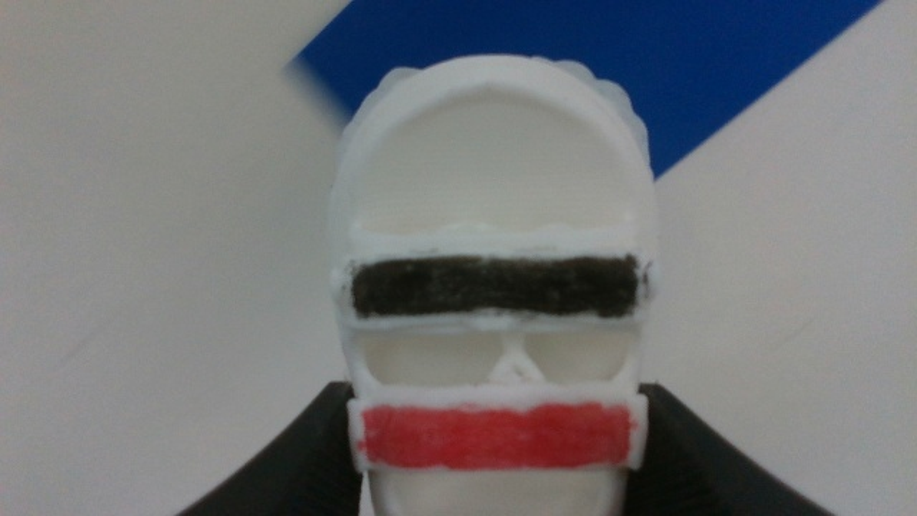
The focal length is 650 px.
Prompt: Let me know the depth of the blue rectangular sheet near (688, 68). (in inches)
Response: 7.4 inches

